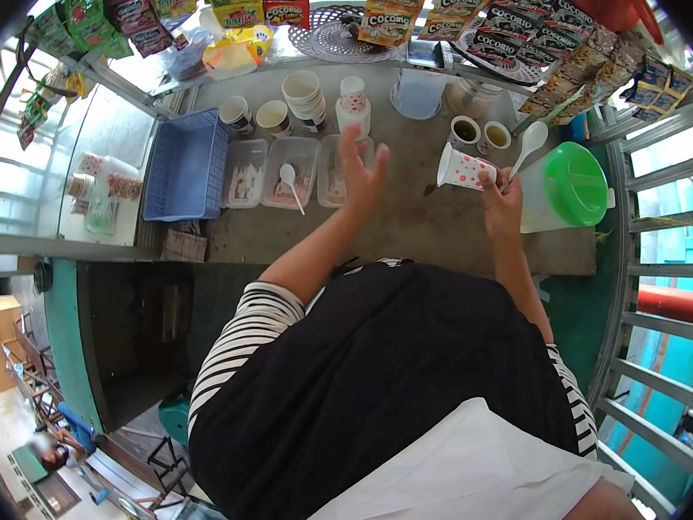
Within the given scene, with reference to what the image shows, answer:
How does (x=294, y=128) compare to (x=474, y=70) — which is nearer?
(x=474, y=70)

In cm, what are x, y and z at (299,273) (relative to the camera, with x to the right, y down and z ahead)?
(-7.4, 2.0, 41.8)

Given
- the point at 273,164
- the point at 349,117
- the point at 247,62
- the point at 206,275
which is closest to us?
the point at 247,62

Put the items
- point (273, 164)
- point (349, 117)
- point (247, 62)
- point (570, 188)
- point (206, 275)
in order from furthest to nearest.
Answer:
point (206, 275), point (273, 164), point (349, 117), point (247, 62), point (570, 188)

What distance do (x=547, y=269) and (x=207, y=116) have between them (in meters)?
0.989

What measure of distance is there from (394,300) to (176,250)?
0.601m

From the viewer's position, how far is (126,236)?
55.1 centimetres

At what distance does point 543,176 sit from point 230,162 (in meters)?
0.689

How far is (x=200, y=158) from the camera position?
62.0 cm

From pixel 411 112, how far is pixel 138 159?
729mm

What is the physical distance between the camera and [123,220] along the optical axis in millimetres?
557

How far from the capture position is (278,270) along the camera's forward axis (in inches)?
16.31

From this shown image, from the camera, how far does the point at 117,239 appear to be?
1.730 ft

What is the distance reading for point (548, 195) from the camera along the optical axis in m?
0.356

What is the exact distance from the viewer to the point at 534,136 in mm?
298

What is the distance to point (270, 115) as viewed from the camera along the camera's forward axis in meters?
0.518

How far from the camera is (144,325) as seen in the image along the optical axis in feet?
4.012

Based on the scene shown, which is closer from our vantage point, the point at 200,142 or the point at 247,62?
the point at 247,62

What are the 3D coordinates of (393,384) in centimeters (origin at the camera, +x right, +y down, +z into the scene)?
(3.4, 9.1, 17.9)

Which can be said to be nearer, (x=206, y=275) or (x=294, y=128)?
(x=294, y=128)

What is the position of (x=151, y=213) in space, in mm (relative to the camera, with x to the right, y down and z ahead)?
(-511, -127, 556)

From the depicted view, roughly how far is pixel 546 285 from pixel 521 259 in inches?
30.98

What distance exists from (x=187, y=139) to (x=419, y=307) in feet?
2.469
